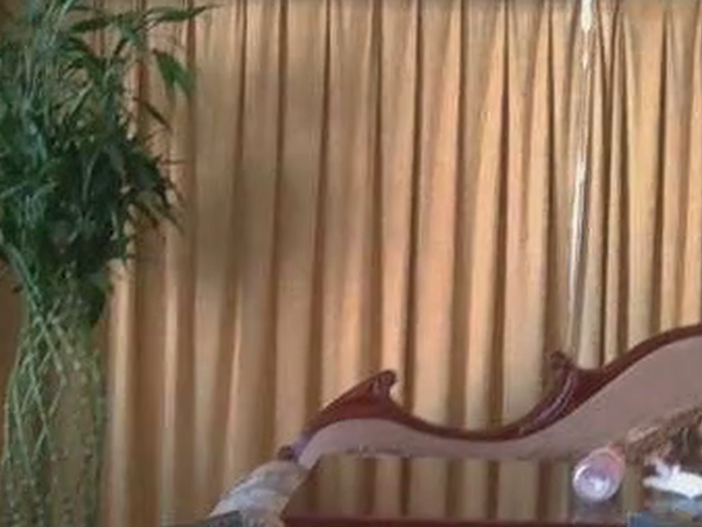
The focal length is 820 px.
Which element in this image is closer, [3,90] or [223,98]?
[3,90]

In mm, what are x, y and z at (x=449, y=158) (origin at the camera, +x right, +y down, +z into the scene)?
(386, -403, 3217)

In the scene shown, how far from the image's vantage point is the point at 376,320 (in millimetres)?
3202

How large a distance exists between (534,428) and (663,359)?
0.473m

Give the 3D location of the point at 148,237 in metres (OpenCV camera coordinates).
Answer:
(-0.789, -0.095, 3.267)

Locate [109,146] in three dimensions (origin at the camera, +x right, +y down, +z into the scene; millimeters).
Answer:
(-694, -333, 2431)

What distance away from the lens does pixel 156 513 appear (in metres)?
3.115

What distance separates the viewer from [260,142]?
327.3cm

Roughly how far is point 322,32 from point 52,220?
4.469 ft

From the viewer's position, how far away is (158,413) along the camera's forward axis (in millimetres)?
3201

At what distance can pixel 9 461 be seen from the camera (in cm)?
247.5

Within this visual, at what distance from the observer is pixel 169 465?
3.155m

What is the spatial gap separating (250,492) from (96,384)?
0.714 metres

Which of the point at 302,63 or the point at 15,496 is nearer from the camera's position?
the point at 15,496

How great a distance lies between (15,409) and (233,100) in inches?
57.18

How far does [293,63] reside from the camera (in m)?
3.289

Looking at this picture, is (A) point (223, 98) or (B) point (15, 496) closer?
(B) point (15, 496)

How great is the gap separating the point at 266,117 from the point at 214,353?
948mm

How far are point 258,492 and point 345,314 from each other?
1139 millimetres

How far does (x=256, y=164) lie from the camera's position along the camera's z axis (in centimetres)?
326.8

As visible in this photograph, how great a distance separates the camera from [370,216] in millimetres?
3232
